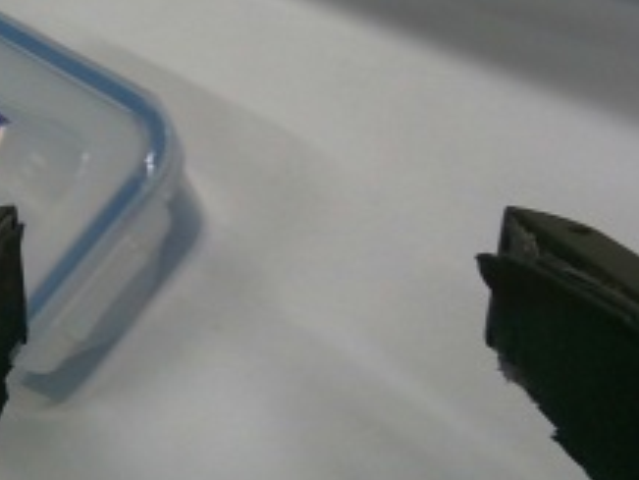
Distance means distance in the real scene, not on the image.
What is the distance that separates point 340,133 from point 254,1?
0.071 metres

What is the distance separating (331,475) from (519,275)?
0.094m

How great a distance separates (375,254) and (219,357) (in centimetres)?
5.4

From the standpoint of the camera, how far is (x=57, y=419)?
18.2cm

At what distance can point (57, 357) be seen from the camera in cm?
14.4

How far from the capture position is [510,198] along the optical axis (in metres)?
0.192

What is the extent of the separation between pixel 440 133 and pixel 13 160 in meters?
0.126

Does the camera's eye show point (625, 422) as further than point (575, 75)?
No

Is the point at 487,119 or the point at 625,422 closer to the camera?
the point at 625,422

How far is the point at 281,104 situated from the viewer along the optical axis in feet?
0.717

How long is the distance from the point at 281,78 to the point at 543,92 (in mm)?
82

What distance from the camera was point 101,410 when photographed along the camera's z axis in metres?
0.182

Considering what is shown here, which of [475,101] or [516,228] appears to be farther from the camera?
[475,101]

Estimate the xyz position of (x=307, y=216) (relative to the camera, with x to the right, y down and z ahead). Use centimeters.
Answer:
(-0.4, -0.7, 20.0)

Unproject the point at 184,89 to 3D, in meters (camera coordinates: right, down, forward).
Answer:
(-0.050, -0.055, 0.228)

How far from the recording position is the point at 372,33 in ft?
0.733

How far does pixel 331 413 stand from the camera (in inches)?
6.86

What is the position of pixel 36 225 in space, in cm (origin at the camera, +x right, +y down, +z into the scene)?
(-6.8, -0.3, 14.6)

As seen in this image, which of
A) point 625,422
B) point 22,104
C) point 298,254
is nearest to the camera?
point 625,422

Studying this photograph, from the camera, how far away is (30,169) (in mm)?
152

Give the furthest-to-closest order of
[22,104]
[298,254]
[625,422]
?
[298,254], [22,104], [625,422]

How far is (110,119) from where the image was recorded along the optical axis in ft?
0.512
